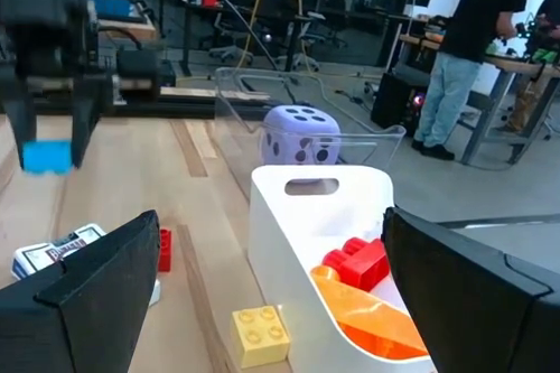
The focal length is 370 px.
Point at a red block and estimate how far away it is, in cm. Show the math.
Pixel: (357, 261)
Edge pixels: (344, 244), (378, 281)
Size in pixels = √((378 − 344)² + (281 − 244)²) = 50 px
True size ≈ 4.0 cm
Distance from the camera = focal length × true size ÷ size in pixels = 370 × 4.0 ÷ 50 = 29.6 cm
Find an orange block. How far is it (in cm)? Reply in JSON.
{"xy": [378, 326], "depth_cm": 24.2}
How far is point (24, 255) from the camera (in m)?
0.27
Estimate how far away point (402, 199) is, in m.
2.26
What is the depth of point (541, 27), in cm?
272.6
